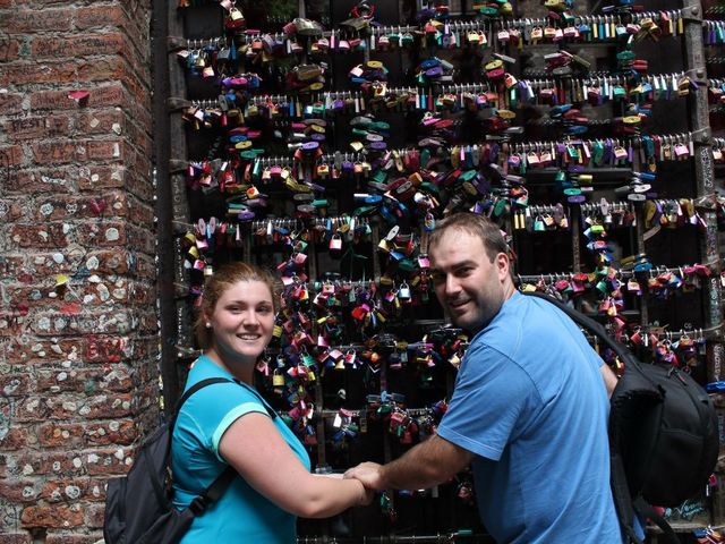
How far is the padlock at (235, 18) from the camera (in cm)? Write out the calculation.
Opposite edges: (235, 7), (235, 29)
True span ≈ 10.4 cm
Span in the image = 29 - 7 = 22 px
Focal length ≈ 650 px
Distance from the camera = focal length × true span / span in the image = 650 × 10.4 / 22 = 307.3 cm
